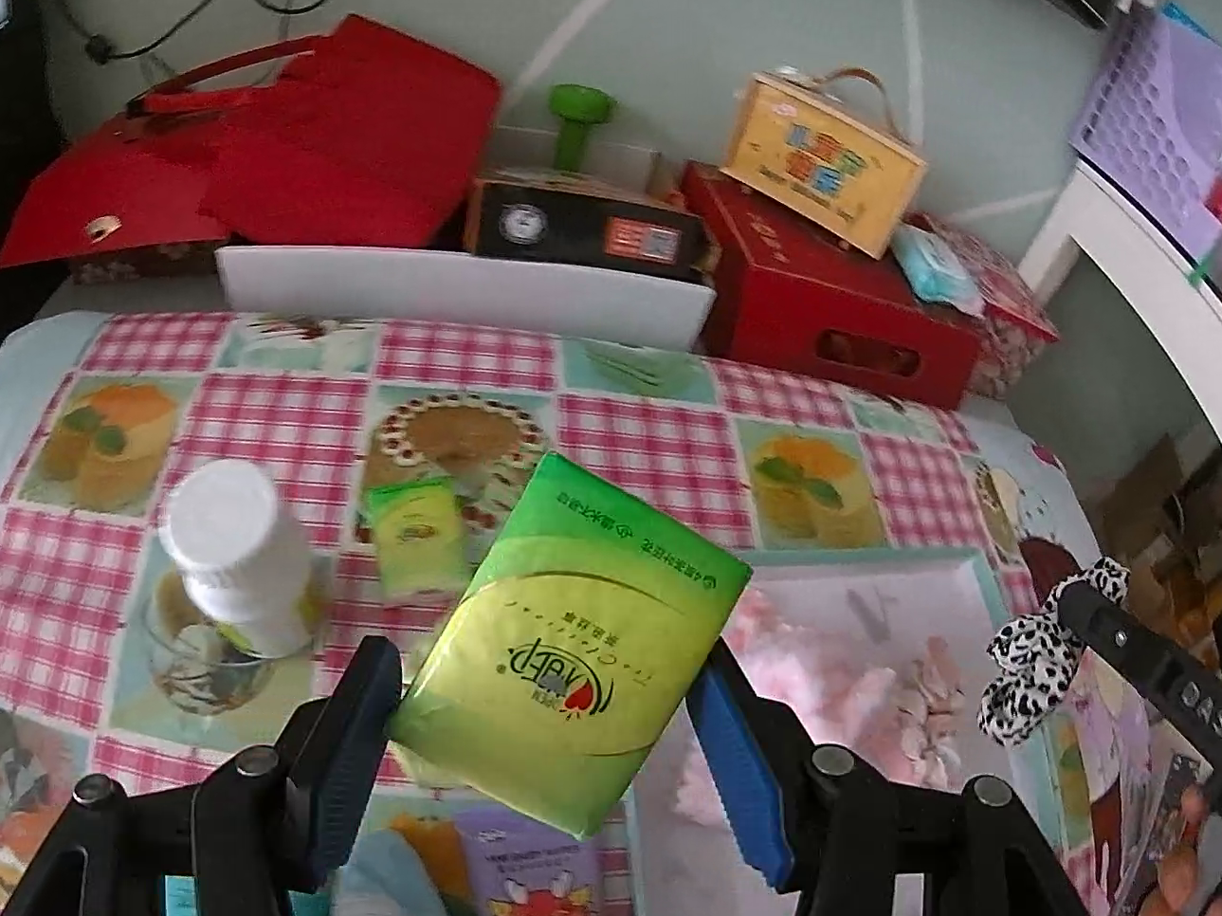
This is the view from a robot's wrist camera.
From the image, the width of the green packet located at <595, 607> is estimated at 0.04 m.
distance from the white bottle located at <243, 556> to the green packet located at <595, 607> is roughly 0.15 m
Between the white bottle and the green packet located at <595, 607>, the greater distance from the camera belongs to the white bottle.
